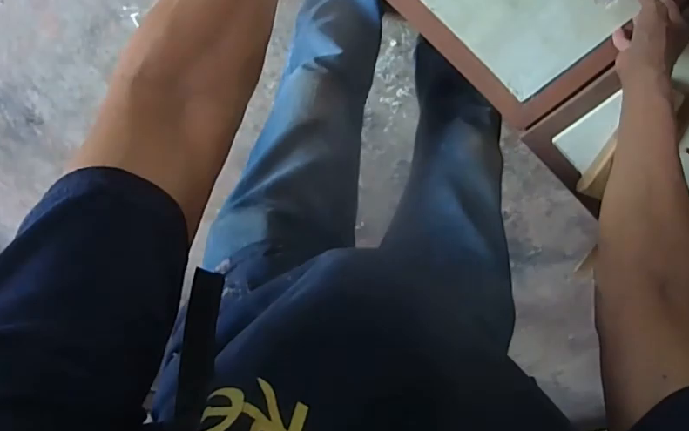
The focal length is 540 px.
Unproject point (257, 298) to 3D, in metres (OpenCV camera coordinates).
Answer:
(-0.080, 0.079, 0.493)

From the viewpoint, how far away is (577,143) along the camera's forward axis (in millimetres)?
701

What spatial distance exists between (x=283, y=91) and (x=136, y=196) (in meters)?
0.48

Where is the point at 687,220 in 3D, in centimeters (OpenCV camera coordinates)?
(26.9, 1.9, 36.2)

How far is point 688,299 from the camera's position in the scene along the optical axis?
12.79 inches

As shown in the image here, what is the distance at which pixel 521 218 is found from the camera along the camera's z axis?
1.39m

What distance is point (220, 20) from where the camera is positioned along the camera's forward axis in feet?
1.02

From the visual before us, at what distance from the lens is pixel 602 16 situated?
562 millimetres

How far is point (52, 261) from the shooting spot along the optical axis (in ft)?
0.64

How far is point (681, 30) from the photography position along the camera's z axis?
0.46 m

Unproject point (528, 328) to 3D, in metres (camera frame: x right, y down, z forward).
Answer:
(0.629, 0.409, 1.753)

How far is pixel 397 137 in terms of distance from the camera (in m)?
1.27

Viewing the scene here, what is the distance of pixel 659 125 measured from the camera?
0.41m
